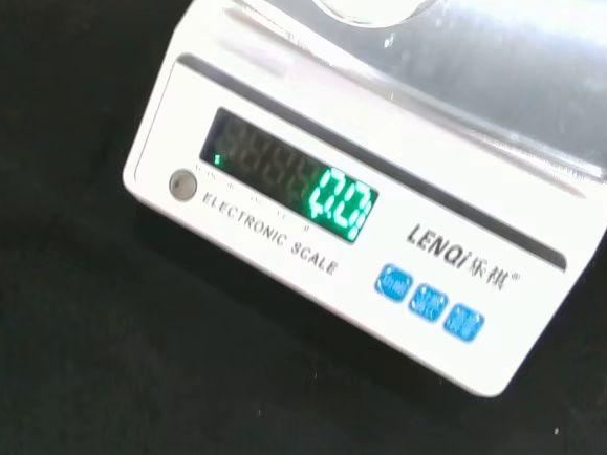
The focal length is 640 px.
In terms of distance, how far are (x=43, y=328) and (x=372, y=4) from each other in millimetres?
205

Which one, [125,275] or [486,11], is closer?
[486,11]

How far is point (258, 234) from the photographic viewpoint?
0.279 metres

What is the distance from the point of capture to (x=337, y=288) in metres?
0.275

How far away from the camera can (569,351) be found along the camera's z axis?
11.53 inches

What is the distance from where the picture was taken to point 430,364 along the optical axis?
0.891 ft

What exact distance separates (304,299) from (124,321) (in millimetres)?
85

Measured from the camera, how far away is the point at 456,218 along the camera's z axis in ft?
0.840

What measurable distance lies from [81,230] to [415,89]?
0.171 m

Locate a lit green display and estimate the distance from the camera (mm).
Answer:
[344, 204], 267 mm

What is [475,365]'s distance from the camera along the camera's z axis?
0.875 ft

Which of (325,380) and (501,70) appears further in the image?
(325,380)

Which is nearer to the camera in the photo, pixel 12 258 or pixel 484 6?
pixel 484 6

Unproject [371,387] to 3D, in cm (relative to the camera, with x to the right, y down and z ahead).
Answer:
(3.1, 7.3, 29.1)

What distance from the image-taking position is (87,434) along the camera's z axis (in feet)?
0.947

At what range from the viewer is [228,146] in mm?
274

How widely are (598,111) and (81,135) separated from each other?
9.17 inches

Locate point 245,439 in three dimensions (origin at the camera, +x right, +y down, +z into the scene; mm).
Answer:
(-26, 95, 287)
